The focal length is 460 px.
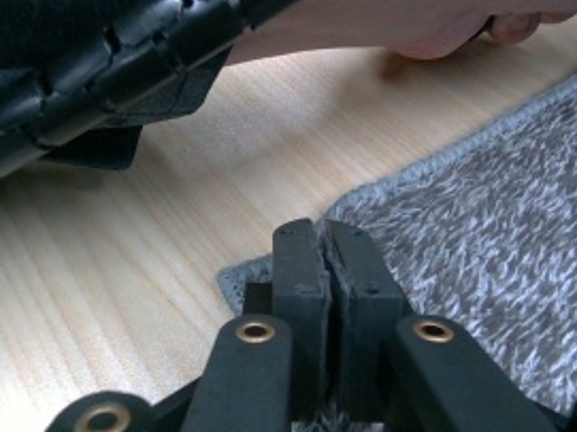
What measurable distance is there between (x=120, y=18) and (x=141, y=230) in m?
0.059

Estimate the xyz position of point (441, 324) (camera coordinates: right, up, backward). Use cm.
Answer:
(2.3, -1.6, -7.0)

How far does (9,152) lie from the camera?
0.084m

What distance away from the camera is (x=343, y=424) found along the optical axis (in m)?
0.083

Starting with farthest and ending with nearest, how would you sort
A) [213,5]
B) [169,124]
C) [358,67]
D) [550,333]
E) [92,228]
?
[358,67] > [169,124] > [92,228] > [550,333] > [213,5]

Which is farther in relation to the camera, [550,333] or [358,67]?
[358,67]

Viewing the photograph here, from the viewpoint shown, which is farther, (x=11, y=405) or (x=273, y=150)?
(x=273, y=150)

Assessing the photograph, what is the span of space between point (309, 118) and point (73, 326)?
0.091m

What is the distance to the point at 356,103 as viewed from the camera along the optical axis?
15.4 centimetres

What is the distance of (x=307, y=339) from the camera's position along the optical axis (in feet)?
0.241

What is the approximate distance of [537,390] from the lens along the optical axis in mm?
90

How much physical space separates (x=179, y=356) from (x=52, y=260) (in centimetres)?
4.2

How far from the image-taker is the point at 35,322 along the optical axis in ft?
0.345

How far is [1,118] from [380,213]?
91 millimetres

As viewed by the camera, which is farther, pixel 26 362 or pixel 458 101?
pixel 458 101

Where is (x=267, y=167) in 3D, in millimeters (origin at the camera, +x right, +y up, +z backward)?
(-6, 14, -136)

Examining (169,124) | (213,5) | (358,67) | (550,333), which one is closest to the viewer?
(213,5)

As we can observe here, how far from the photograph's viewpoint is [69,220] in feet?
0.398

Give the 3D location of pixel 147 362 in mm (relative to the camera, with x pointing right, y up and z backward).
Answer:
(-32, -33, -102)

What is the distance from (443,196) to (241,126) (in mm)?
64

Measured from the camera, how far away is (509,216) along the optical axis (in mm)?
132

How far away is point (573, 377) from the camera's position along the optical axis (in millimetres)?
92
